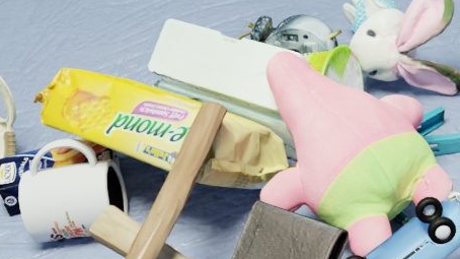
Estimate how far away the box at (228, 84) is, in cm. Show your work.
Opposite edges: (147, 65), (293, 145)
Real size ≈ 18.3 cm
Size in the image = sqrt((293 - 147)^2 + (145 - 65)^2) = 166 px
Focal length ≈ 930 px
Distance from the camera = focal length * real size / size in the image = 930 * 18.3 / 166 = 102.5 cm
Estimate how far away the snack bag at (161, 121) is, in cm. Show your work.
Opposite edges: (46, 86), (282, 170)
Real size ≈ 25.9 cm
Size in the image = sqrt((282 - 46)^2 + (170 - 86)^2) = 251 px
Distance from the camera = focal length * real size / size in the image = 930 * 25.9 / 251 = 96.0 cm
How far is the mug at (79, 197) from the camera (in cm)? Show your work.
Opposite edges: (17, 199), (127, 199)
Real size ≈ 11.3 cm
Size in the image = 127 - 17 = 110 px
Distance from the camera = focal length * real size / size in the image = 930 * 11.3 / 110 = 95.5 cm
